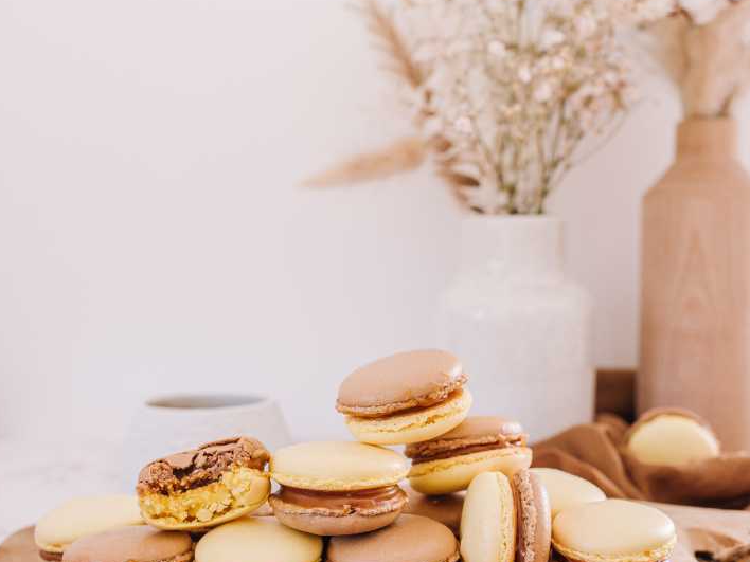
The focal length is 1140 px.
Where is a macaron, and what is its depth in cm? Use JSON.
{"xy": [405, 397], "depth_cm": 40.4}
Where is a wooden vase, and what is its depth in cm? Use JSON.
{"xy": [706, 287], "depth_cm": 59.6}
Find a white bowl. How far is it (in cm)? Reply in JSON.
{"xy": [197, 427], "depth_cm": 49.5}
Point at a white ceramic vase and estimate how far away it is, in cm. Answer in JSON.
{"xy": [519, 324], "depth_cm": 57.0}
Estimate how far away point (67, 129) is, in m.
0.663
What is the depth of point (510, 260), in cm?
58.0
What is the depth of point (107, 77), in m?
0.661
